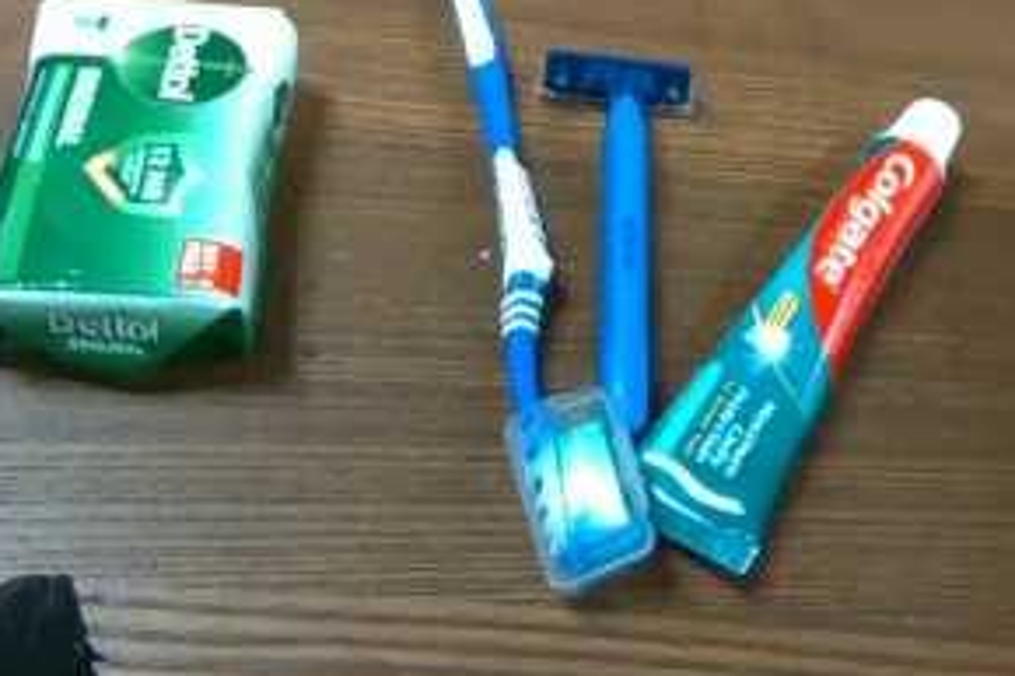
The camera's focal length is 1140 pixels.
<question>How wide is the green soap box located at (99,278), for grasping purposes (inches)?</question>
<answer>2.1</answer>
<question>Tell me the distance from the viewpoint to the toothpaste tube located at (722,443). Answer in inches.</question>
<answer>9.3</answer>
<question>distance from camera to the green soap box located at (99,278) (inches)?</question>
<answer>8.5</answer>
